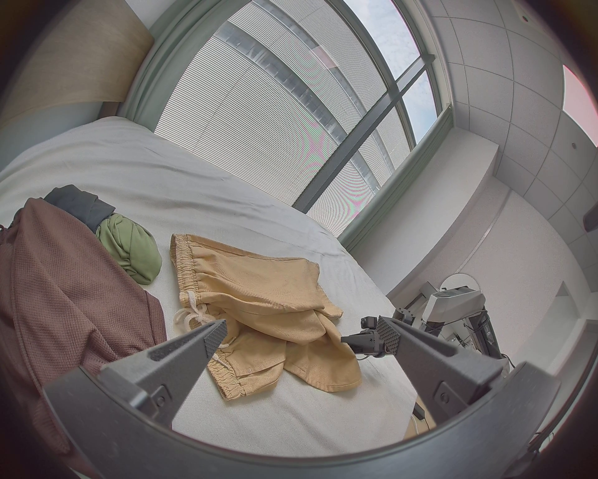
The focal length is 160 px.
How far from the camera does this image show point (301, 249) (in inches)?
29.14

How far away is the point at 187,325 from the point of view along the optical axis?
0.575 ft

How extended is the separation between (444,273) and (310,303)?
8.615 ft

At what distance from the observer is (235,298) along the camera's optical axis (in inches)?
8.03

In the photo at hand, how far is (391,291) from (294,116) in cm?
211.0

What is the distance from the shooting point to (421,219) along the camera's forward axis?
1.680 m

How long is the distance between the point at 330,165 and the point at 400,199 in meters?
1.141

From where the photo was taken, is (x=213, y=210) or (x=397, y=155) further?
(x=397, y=155)

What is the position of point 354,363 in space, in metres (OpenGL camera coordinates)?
(0.117, -0.259, -0.279)

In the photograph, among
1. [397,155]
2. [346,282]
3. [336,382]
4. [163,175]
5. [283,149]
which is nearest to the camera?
[336,382]

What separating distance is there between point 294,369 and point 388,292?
1.967 m

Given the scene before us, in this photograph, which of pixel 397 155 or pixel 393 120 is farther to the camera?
pixel 397 155

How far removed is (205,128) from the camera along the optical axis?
2.729 feet

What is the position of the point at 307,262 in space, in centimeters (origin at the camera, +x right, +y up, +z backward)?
(3.2, -7.5, -56.3)

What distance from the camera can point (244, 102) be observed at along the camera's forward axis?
0.833m

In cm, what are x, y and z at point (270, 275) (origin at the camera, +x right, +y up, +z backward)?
(-7.1, -8.6, -39.4)

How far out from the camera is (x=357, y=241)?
6.732 feet

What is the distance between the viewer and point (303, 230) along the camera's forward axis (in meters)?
1.026

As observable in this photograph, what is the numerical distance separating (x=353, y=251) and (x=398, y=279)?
2.274ft

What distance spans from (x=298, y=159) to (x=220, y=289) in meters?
1.338

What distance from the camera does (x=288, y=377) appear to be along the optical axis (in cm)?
23.1

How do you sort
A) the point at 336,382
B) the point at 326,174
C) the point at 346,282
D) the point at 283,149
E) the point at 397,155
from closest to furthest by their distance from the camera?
the point at 336,382, the point at 346,282, the point at 283,149, the point at 326,174, the point at 397,155

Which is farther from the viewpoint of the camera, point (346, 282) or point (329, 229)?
point (329, 229)
